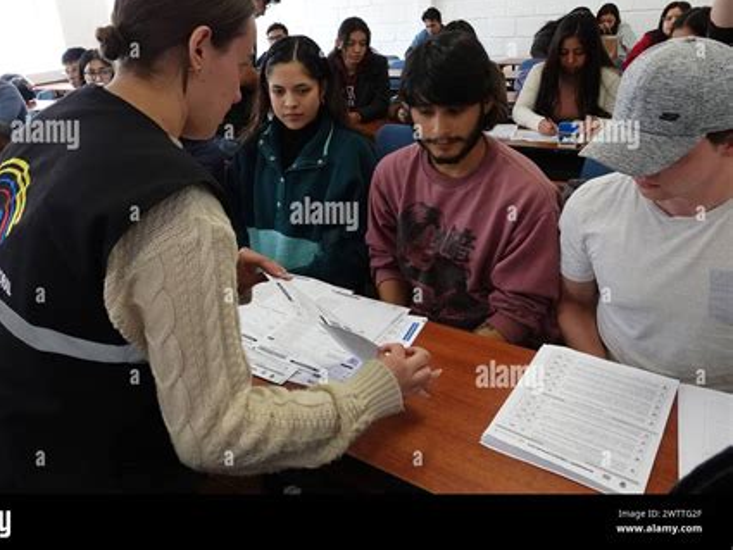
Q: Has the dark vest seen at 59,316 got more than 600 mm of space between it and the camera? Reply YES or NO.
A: YES
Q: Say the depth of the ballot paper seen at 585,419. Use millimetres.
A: approx. 1086 mm
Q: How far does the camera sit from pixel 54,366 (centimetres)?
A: approx. 94.6 cm
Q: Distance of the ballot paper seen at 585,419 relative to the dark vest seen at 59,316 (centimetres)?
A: approx. 74.6 cm
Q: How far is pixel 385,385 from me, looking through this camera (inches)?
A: approx. 41.5 in
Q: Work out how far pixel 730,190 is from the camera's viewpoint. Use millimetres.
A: approx. 1166 mm
